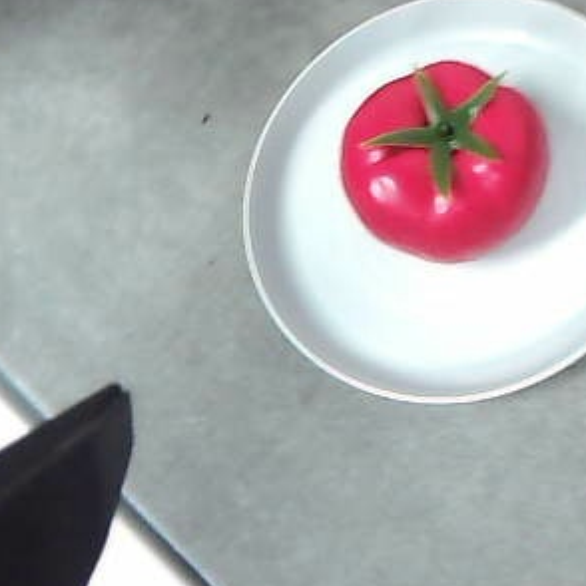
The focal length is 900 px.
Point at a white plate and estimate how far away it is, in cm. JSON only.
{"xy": [407, 327], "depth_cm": 37.3}
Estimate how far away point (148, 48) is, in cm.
47.6
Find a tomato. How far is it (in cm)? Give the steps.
Location: (443, 152)
Opposite edges: (357, 213), (535, 111)
Apparent size = √((535 − 357)² + (213 − 111)²) = 205 px
Real size ≈ 7.8 cm
Depth = focal length × real size / apparent size = 900 × 7.8 / 205 = 34.2 cm
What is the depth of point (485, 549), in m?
0.335
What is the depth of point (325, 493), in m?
0.360
